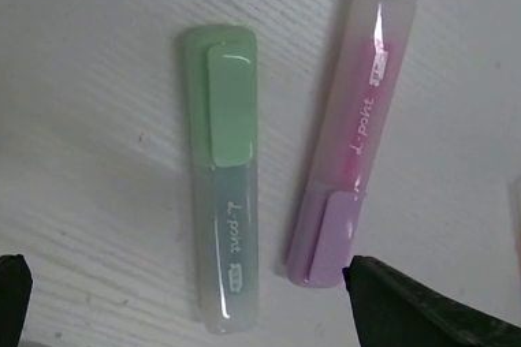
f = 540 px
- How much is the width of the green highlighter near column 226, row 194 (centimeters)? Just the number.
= 2.4
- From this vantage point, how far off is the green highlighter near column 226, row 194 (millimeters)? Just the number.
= 198
